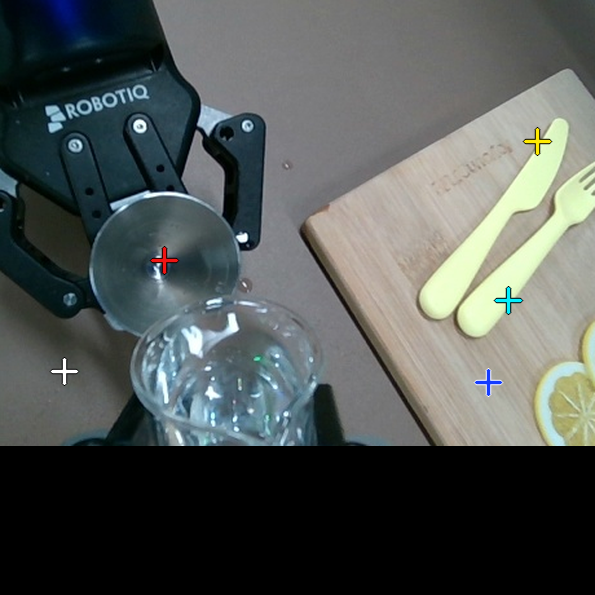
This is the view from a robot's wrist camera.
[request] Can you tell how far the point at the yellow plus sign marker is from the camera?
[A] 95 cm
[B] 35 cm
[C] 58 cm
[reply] B
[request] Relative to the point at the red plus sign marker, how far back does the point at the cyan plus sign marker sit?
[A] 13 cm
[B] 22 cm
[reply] A
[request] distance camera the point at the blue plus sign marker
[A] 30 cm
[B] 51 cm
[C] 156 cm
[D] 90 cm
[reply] A
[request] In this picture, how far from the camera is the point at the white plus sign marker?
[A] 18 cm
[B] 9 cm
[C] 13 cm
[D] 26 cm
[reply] D
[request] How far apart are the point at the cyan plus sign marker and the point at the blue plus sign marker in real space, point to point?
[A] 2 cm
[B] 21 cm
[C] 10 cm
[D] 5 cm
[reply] D
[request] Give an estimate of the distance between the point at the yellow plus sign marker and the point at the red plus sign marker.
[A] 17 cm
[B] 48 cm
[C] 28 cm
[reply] C
